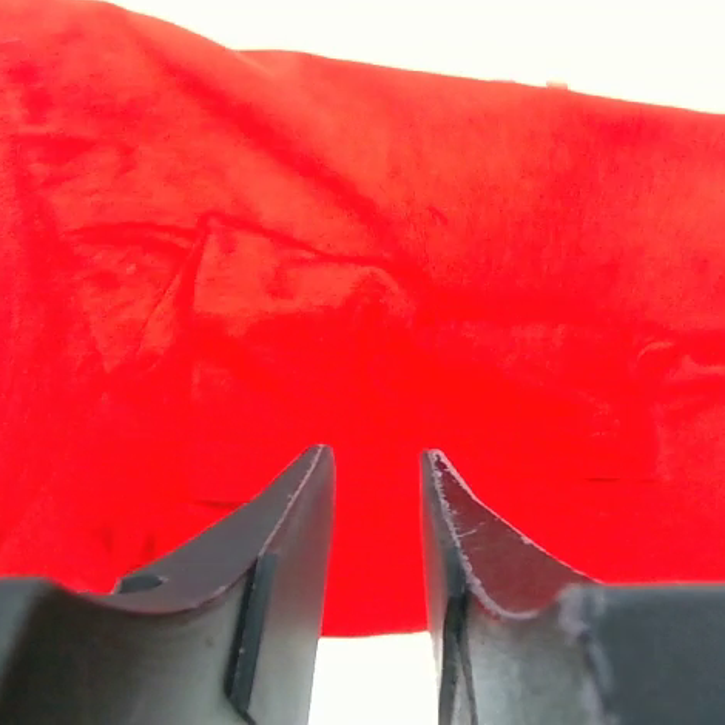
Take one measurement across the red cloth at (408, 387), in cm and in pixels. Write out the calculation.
Physical span: about 20.1 cm
Edge pixels: (371, 631), (455, 79)
Span in pixels = sqrt((455 - 371)^2 + (631 - 79)^2) = 558 px
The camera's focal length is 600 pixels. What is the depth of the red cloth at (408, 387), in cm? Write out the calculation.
Distance = focal length * physical span / span in pixels = 600 * 20.1 / 558 = 21.6 cm
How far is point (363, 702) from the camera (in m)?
0.223
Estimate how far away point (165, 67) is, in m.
0.212
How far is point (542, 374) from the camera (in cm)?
21.5
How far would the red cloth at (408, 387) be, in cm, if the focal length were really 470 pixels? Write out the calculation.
Distance = focal length * physical span / span in pixels = 470 * 20.1 / 558 = 16.9 cm
